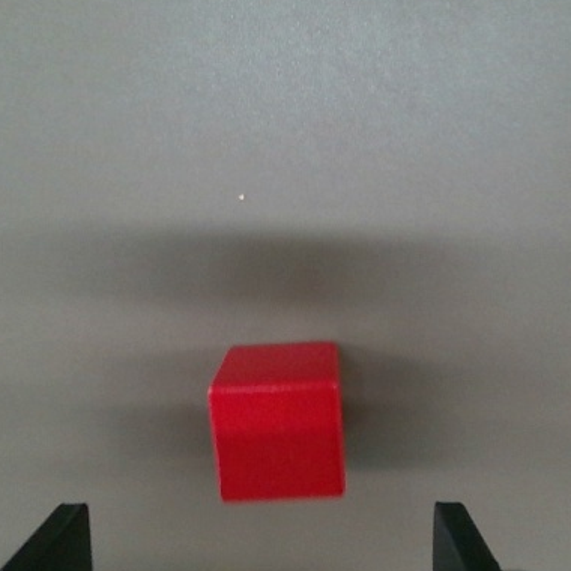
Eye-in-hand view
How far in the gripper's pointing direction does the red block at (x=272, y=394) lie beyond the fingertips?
That'd be 5.5 cm.
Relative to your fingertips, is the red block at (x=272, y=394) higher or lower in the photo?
In the photo, the red block at (x=272, y=394) appears higher than the fingertips.
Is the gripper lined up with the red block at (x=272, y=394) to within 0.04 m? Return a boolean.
True
